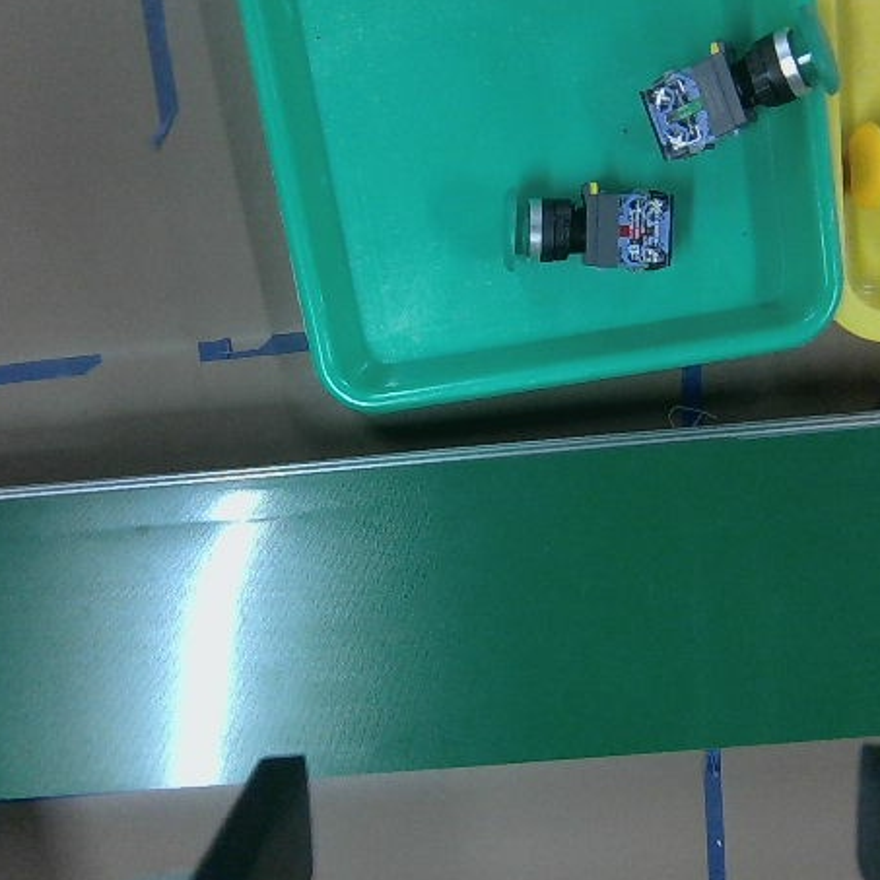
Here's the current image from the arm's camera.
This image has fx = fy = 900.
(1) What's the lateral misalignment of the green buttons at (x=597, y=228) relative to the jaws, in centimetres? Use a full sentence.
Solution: For the fingers to line up with the green buttons at (x=597, y=228), the hand should shift 2.7 cm right.
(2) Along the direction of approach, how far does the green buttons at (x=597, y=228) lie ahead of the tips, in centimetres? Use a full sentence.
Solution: Looking down the gripper's axis, the fingertips are behind the green buttons at (x=597, y=228) by 26.8 cm.
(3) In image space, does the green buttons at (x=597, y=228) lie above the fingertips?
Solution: Yes.
